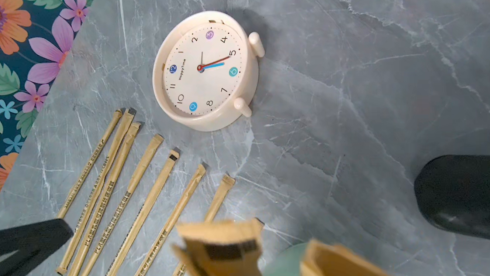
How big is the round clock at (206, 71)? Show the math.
Physical size ≈ 12.6 cm
Endpoints: (194, 128), (219, 12)
Apparent size = √((219 − 194)² + (128 − 12)²) = 119 px
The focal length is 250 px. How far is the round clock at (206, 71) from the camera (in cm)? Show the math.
Distance from the camera = focal length × physical size / apparent size = 250 × 12.6 / 119 = 26.5 cm
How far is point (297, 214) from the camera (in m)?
0.25
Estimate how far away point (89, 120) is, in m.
0.38
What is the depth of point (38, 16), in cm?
43.8
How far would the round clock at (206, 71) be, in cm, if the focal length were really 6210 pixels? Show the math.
Distance from the camera = focal length × physical size / apparent size = 6210 × 12.6 / 119 = 657.5 cm
